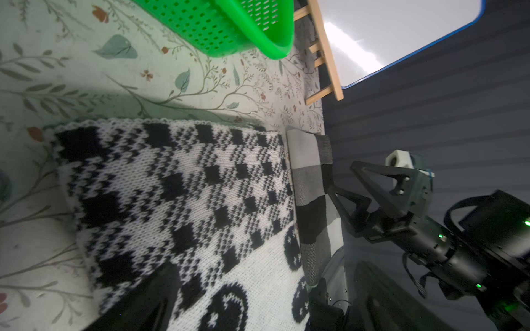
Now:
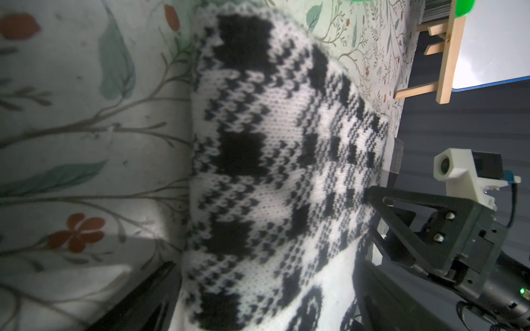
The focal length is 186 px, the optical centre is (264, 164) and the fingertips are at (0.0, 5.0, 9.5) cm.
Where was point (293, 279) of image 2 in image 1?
[191, 285]
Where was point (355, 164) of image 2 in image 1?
[249, 178]
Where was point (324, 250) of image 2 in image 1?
[229, 253]
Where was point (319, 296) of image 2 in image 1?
[239, 292]
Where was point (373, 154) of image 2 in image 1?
[269, 163]
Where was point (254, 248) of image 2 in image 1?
[142, 270]
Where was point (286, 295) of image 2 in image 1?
[187, 298]
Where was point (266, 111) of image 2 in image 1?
[112, 176]
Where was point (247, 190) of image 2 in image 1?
[116, 231]
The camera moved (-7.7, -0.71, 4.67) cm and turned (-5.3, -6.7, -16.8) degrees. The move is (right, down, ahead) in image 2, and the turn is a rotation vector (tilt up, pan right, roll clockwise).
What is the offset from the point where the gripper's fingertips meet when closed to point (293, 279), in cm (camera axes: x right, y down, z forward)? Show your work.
In image 1: (191, 285)
Lens distortion: small
Without the rotation = (191, 285) rotated by (5.3, 6.7, 16.8) degrees = (191, 237)
Shift in x = 191 - 293 = -102 px
Pixels from centre = 191 - 264 = -73 px
Depth = (focal length * move right - pixels from centre * move ahead) / shift = (186 * (-7.7) - (-73) * 4.67) / (-102) = (-1432.2 - (-340.91)) / (-102) = -1091.29 / (-102) = 10.7 cm
Right of the camera ~ 1.7 cm
Down from the camera ~ 6.2 cm
Offset = (right, down, depth) - fingertips = (1.7, 6.2, 10.7) - (0.0, 5.0, 9.5) = (1.7, 1.2, 1.2) cm
Is that point where the fingertips would close? maybe
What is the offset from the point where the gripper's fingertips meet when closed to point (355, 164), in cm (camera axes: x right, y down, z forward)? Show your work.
In image 1: (249, 178)
Lens distortion: small
Without the rotation = (249, 178) rotated by (5.3, 6.7, 16.8) degrees = (270, 159)
Shift in x = 270 - 355 = -85 px
Pixels from centre = 270 - 264 = 6 px
Depth = (focal length * move right - pixels from centre * move ahead) / shift = (186 * (-7.7) - 6 * 4.67) / (-85) = (-1432.2 - 28.02) / (-85) = -1460.22 / (-85) = 17.2 cm
Right of the camera = (x - centre x) * depth / focal length = (355 - 264) * 17.2 / 186 = 8.4 cm
Down from the camera = (y - centre y) * depth / focal length = (164 - 164) * 17.2 / 186 = 0.0 cm
Offset = (right, down, depth) - fingertips = (8.4, 0.0, 17.2) - (0.0, 5.0, 9.5) = (8.4, -5.0, 7.7) cm
Is that point where the fingertips would close? no
